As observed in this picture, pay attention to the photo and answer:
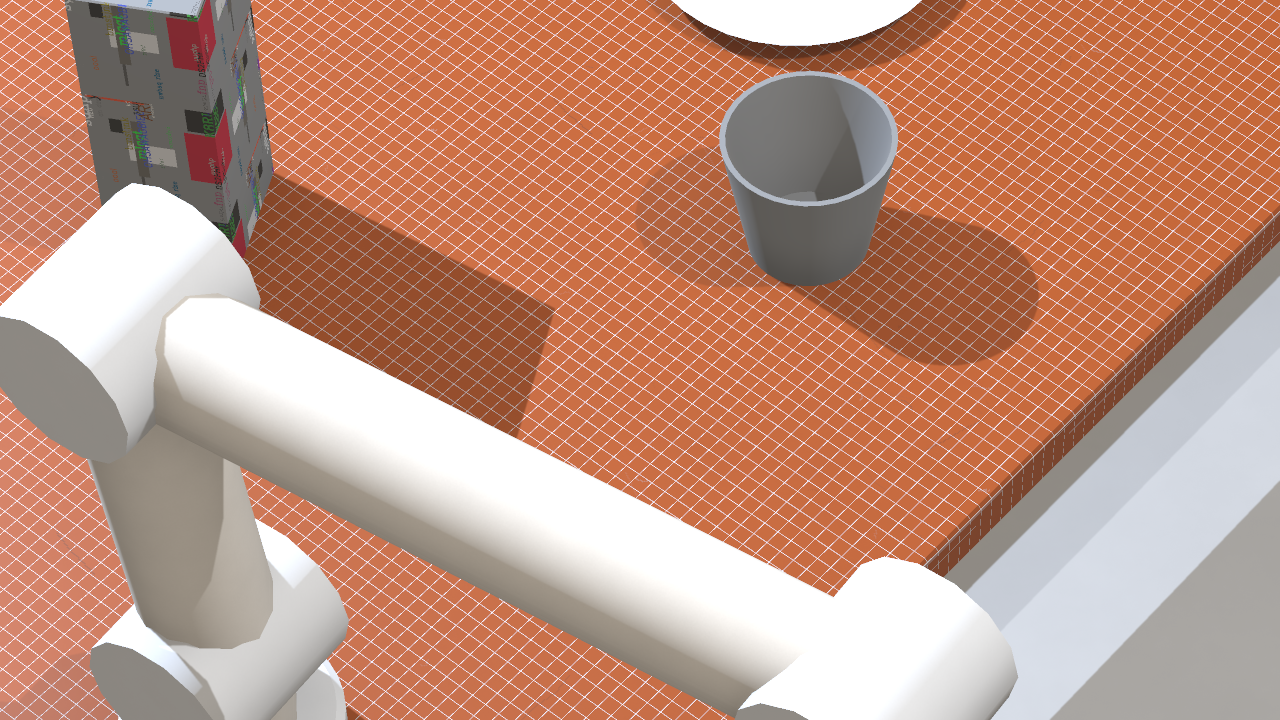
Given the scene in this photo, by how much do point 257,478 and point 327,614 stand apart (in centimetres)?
19.4

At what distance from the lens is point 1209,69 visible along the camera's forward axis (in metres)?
2.47

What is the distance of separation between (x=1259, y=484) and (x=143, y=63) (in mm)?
1184

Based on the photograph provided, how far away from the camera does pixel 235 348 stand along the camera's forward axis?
195.2 cm

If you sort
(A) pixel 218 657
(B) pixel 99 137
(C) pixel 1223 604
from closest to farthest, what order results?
1. (A) pixel 218 657
2. (B) pixel 99 137
3. (C) pixel 1223 604

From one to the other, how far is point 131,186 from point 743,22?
1.856 ft

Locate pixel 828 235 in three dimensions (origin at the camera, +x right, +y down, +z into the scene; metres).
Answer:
(0.094, -0.062, 2.344)

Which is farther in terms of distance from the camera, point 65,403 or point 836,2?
point 836,2

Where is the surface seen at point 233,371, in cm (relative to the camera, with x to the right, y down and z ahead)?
(-16.8, 0.5, 194.9)

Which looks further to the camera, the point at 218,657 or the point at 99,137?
the point at 99,137

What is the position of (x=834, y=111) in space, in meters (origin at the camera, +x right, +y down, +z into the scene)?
(0.098, -0.126, 2.382)

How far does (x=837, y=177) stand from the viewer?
7.902 ft

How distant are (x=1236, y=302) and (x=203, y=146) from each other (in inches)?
47.14

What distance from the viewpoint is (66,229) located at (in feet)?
7.95

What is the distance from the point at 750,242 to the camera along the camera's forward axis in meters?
2.38

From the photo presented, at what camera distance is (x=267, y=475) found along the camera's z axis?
1963 millimetres

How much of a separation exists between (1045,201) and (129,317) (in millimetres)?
631

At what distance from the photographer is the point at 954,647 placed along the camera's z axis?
1.89 m

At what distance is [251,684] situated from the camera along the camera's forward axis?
2.11 metres

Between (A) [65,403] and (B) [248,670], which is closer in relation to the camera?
(A) [65,403]

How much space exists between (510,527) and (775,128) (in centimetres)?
51.9

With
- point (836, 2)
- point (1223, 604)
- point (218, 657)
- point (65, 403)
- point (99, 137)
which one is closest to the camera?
point (65, 403)

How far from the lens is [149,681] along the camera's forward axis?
211.4cm
